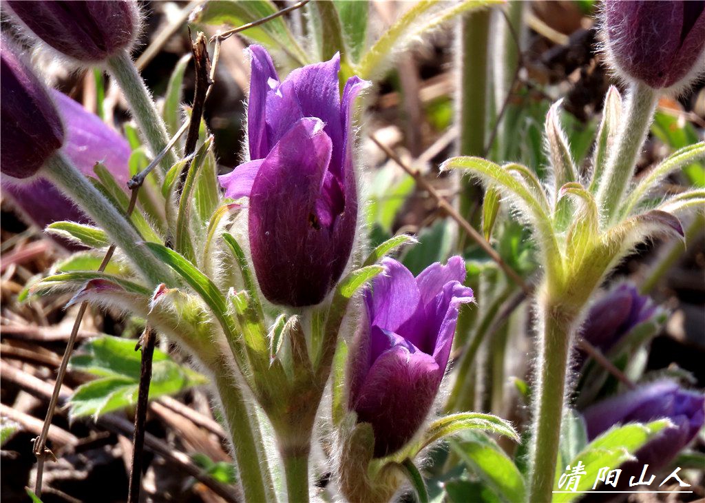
1. I'd like the distance from the camera to the dark purple bud at (297, 178).
Maybe 7.4 in.
2. I'd like the distance from the camera to the magenta petal at (292, 218).
Maybe 7.4 in.
3. I'd like the distance from the camera to the hairy stem at (549, 397).
Maybe 8.8 in.
4. I'd like the distance from the camera to the dry stick at (454, 215).
Maybe 11.0 in.
